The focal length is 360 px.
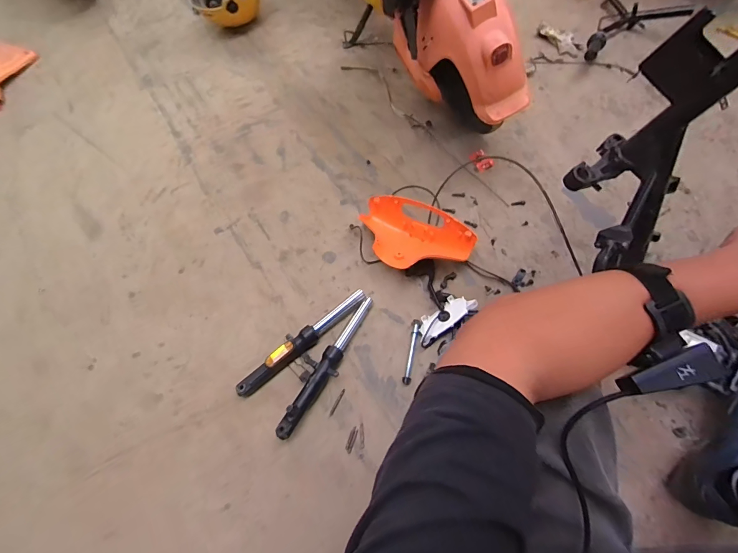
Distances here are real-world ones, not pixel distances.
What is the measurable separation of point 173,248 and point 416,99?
2.877ft

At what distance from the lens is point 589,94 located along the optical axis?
1.165 metres

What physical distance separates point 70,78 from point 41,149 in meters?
0.366

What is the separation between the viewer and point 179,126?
4.087 ft

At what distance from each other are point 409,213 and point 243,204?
483mm

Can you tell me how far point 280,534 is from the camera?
70.4 cm

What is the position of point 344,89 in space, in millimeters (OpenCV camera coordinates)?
(-84, -639, 1247)

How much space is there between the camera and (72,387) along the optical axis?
85.5 centimetres

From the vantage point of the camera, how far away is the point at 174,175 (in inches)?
44.93

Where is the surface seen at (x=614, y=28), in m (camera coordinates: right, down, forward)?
(0.897, -0.904, 1.329)

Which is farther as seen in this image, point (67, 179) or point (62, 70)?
point (62, 70)

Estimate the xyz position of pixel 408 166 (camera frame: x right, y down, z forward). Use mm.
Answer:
(118, -328, 1087)

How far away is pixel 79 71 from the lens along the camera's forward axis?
140.3 centimetres

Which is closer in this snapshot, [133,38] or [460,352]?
[460,352]

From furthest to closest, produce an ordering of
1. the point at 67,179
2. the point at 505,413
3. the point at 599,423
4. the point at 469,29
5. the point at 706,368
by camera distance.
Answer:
1. the point at 67,179
2. the point at 469,29
3. the point at 599,423
4. the point at 706,368
5. the point at 505,413

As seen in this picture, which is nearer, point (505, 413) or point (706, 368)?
point (505, 413)

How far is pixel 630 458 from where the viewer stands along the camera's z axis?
71.8 centimetres

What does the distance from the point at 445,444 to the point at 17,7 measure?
2.533m

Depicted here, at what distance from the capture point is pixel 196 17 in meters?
1.457

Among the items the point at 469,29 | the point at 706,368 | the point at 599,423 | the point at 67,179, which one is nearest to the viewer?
the point at 706,368

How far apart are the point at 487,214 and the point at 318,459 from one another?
73.9 centimetres

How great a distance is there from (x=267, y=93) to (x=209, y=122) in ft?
0.727

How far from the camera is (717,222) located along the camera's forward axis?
37.20 inches
